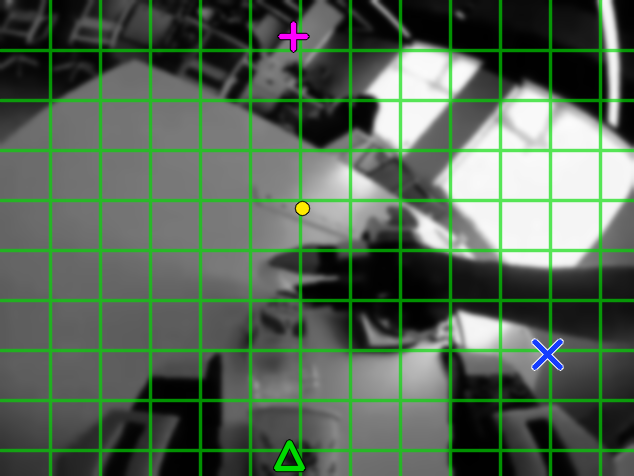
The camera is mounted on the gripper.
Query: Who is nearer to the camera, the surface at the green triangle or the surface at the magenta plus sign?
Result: The surface at the green triangle is the nearer one.
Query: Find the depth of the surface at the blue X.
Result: Depth: 4.9 feet.
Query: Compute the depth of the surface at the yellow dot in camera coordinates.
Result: I'd say 1.9 feet.
